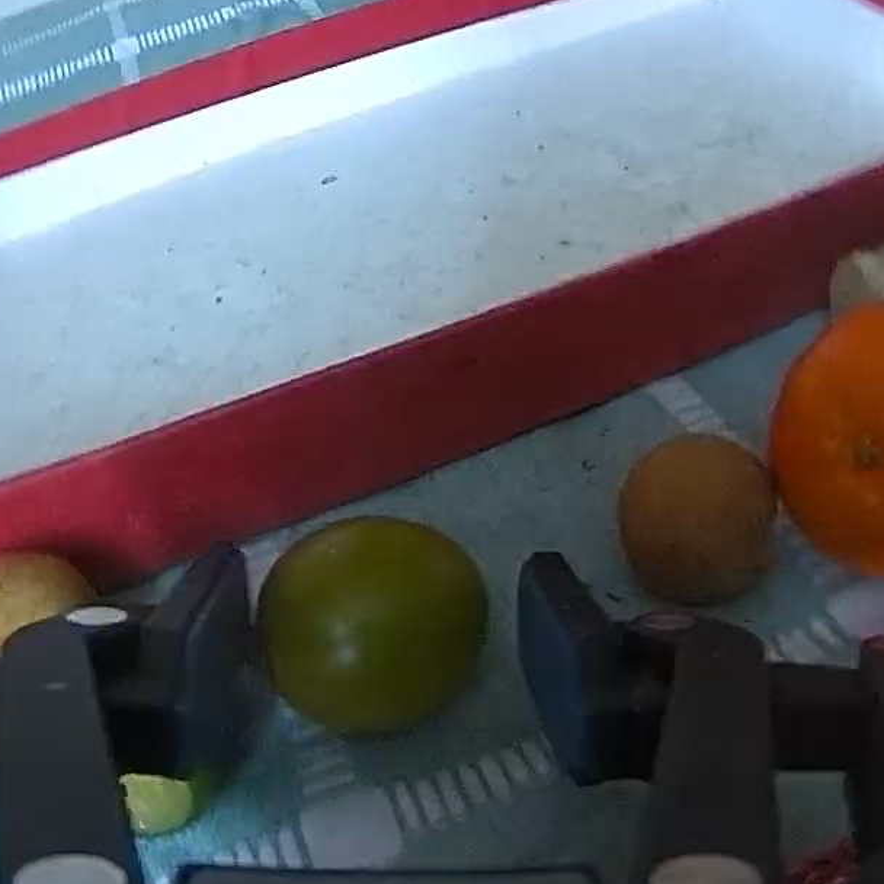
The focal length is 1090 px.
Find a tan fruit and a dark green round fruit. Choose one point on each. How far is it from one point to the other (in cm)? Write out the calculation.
Tan fruit: pixel (26, 586), depth ≈ 16.7 cm
Dark green round fruit: pixel (374, 612), depth ≈ 13.9 cm
Offset in the image plane ≈ 5.8 cm
Depth offset = 16.7 - 13.9 = 2.8 cm
Total distance = √(offset in the image plane² + depth offset²) = √(5.8² + 2.8²) = 6.4 cm
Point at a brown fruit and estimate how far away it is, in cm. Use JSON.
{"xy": [697, 502], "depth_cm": 15.9}
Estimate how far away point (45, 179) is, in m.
0.34
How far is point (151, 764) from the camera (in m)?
0.10
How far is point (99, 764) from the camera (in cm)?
7.6
